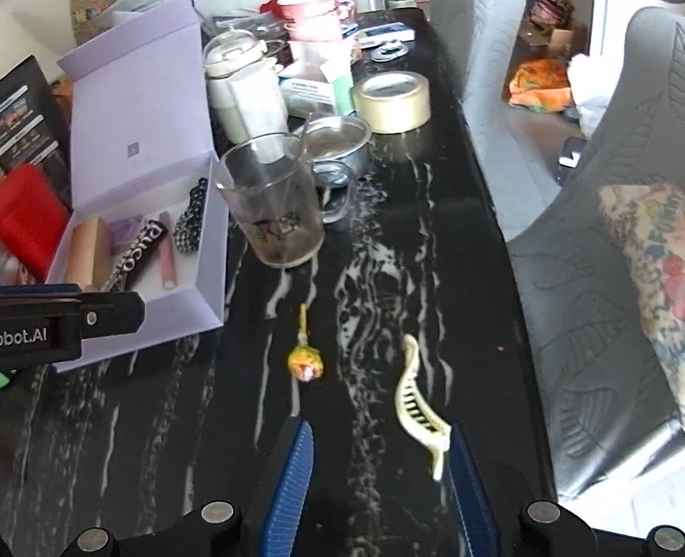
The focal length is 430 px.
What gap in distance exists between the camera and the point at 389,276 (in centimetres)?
39.4

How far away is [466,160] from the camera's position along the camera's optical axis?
485mm

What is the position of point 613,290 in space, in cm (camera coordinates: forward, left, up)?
(40.5, -29.4, -0.8)

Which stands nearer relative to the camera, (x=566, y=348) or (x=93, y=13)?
(x=566, y=348)

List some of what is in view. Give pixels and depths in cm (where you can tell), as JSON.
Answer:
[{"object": "yellow lollipop", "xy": [305, 365], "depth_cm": 32.5}, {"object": "open lavender box", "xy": [192, 291], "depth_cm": 36.1}, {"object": "glass mug", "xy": [278, 209]}, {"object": "pale yellow hair clip", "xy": [420, 408], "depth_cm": 28.8}]

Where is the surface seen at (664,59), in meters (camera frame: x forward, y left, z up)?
(0.327, -0.339, 0.251)

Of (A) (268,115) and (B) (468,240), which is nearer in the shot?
(B) (468,240)

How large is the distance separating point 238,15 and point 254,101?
2.154ft

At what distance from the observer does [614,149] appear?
0.43m

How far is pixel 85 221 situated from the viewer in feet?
1.73

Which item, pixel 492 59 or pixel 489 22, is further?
pixel 492 59

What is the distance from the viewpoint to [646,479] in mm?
315

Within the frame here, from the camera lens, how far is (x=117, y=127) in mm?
516

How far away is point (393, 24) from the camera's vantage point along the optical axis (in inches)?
31.28

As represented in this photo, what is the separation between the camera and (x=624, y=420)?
34.3 centimetres

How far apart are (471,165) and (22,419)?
60.5 centimetres

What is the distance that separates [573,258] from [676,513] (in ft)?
2.69

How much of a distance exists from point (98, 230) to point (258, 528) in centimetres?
50.2
